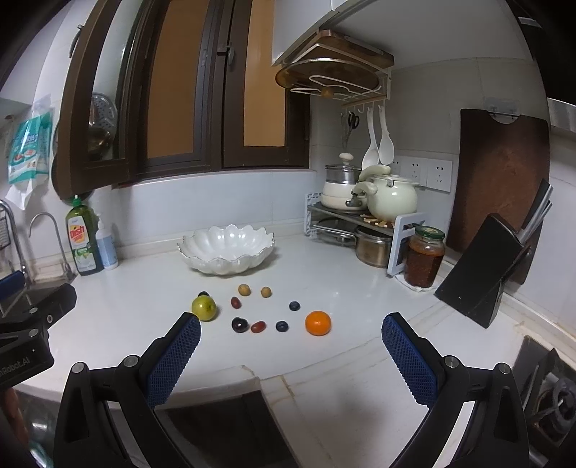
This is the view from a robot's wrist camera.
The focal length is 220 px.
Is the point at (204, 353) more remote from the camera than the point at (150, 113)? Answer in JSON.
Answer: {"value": false}
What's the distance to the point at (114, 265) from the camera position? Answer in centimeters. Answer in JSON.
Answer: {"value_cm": 55.2}
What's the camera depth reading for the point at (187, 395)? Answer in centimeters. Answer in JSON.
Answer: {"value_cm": 23.8}
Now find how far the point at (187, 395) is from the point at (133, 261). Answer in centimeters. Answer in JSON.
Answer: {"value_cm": 56.6}
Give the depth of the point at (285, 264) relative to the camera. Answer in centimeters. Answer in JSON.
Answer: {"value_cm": 63.1}
